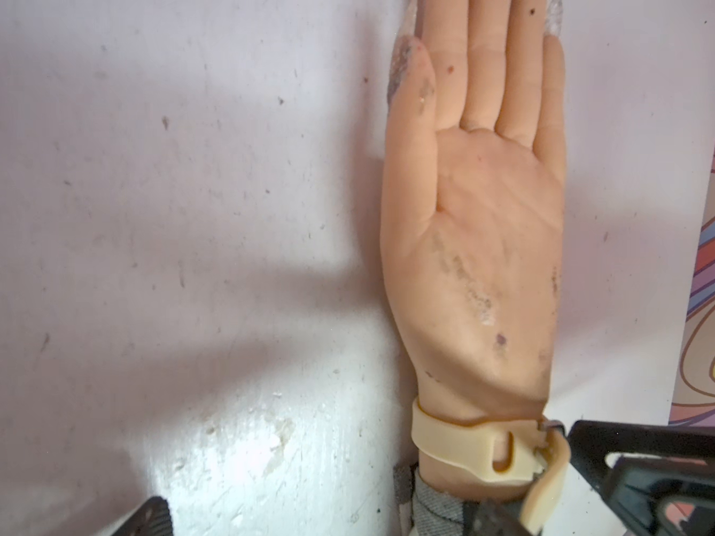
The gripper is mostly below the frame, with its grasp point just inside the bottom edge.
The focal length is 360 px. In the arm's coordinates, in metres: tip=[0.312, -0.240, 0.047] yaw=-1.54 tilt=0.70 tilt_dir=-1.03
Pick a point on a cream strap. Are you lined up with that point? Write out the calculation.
Cream strap: pixel (537, 455)
Going straight down, the gripper lands at: (257, 462)
Offset right in the image: about 0.089 m
Offset up in the image: about -0.005 m
Image right, in the arm's axes = (cos(yaw), sin(yaw)) = (cos(-1.54), sin(-1.54)) = (0.031, -1.000)
Image up, in the arm's axes = (-sin(yaw), cos(yaw)) = (1.000, 0.031)
Move = offset right * image right + offset up * image up = 0.089 * (0.031, -1.000) + (-0.005) * (1.000, 0.031) = (-0.002, -0.089) m
Target = tip + move = (0.312, -0.240) + (-0.002, -0.089) = (0.310, -0.329) m
Distance to move = sqrt((-0.002)^2 + (-0.089)^2) = 0.089 m
Lined up (within 0.02 m)? 0.089 >= 0.02, so no
